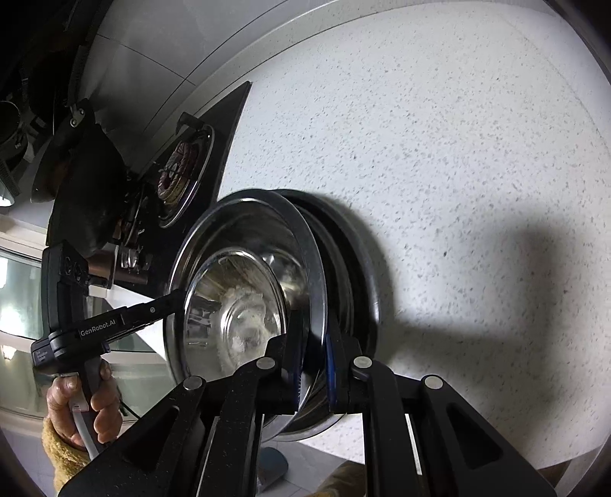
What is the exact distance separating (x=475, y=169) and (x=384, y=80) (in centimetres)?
13.0

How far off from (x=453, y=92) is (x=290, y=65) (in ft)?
0.864

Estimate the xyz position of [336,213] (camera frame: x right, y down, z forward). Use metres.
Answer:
(0.021, -0.030, 0.160)

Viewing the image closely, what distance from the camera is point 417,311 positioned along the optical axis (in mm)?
123

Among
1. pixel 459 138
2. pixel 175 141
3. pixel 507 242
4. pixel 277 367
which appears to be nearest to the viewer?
pixel 277 367

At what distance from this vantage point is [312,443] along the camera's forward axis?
136 mm

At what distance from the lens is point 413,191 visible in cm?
13.9

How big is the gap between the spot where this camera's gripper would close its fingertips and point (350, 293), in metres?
0.029

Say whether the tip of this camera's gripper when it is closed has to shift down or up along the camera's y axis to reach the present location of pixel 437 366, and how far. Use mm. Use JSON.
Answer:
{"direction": "down", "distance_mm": 26}

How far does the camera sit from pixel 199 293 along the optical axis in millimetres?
182

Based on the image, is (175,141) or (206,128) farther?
(175,141)

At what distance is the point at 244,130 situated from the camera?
28.7 cm

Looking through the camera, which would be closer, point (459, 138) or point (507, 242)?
point (507, 242)

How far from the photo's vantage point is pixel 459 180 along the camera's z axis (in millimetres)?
121

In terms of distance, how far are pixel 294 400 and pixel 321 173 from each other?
17.0 centimetres

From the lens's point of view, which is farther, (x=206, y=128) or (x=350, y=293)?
(x=206, y=128)

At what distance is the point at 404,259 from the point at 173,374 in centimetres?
21.8

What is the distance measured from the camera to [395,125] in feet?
0.510

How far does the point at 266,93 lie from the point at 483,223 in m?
0.328

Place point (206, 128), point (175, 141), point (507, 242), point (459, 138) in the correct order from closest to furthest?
point (507, 242), point (459, 138), point (206, 128), point (175, 141)

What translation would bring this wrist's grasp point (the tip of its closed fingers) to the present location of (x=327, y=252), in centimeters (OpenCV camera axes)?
(1.1, -3.9, 1.0)

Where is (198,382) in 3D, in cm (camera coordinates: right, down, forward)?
(-3.7, 4.3, 6.6)

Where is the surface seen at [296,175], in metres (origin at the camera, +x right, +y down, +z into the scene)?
(-0.009, -0.074, 0.205)

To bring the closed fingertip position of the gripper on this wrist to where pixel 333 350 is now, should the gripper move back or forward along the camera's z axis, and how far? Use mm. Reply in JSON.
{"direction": "back", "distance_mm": 44}

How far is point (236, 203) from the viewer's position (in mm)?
161

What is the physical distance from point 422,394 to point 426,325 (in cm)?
6.6

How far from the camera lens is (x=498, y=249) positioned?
3.97 inches
